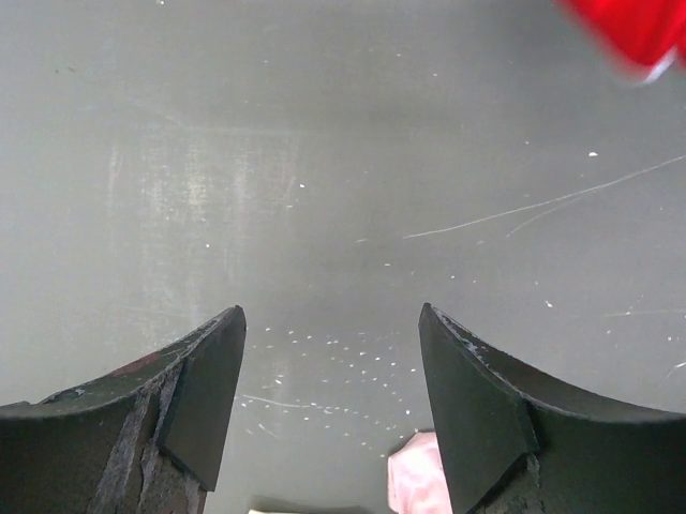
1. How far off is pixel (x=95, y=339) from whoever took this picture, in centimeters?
roughly 27.1 centimeters
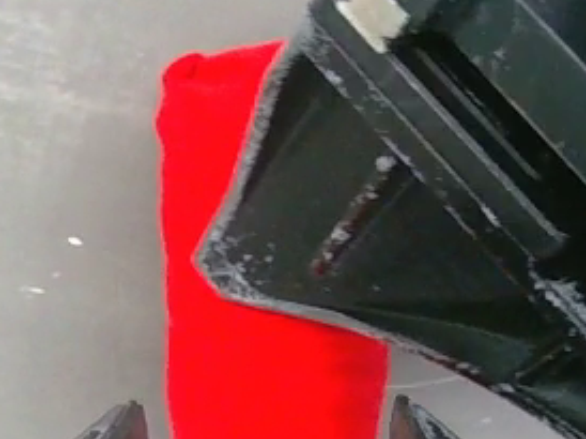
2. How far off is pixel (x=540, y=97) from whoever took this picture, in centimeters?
roughly 10.6 centimeters
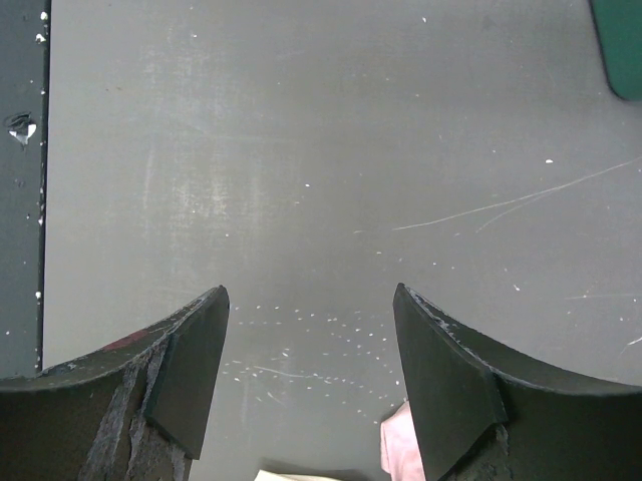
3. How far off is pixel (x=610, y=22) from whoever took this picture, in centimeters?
roughly 33.0 centimeters
